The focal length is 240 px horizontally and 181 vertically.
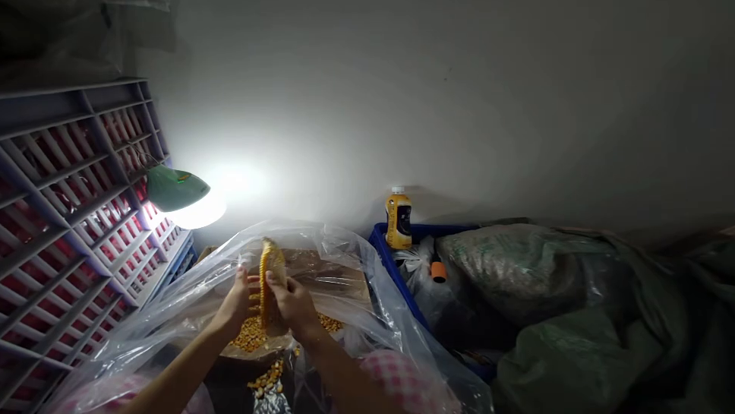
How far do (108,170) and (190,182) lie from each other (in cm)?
10.7

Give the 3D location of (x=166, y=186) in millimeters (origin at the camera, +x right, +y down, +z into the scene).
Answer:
(-308, -42, 307)

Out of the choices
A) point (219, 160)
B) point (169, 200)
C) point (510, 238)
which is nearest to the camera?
point (169, 200)

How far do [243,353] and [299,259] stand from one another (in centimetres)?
32.1

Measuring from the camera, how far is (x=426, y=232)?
32.64 inches

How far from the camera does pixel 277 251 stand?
0.354 meters

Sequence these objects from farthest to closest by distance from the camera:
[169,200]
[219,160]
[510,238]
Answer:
[510,238], [219,160], [169,200]

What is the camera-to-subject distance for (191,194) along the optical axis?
33.8 cm

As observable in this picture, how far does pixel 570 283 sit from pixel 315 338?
50.2 centimetres

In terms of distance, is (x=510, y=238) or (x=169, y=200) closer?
(x=169, y=200)

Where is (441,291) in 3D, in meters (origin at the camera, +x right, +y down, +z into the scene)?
(0.158, 0.253, 0.602)

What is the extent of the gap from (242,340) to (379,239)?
0.520m

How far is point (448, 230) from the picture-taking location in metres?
0.834

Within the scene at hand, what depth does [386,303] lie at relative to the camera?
0.431 metres

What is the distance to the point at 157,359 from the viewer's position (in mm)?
261

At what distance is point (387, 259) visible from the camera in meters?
0.631

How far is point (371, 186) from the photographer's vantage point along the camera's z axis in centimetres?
93.2

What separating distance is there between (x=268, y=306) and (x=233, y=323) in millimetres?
51

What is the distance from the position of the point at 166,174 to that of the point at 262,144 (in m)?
0.384

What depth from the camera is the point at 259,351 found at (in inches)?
16.91

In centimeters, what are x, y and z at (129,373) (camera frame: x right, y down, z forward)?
(-27.0, 25.8, 21.5)
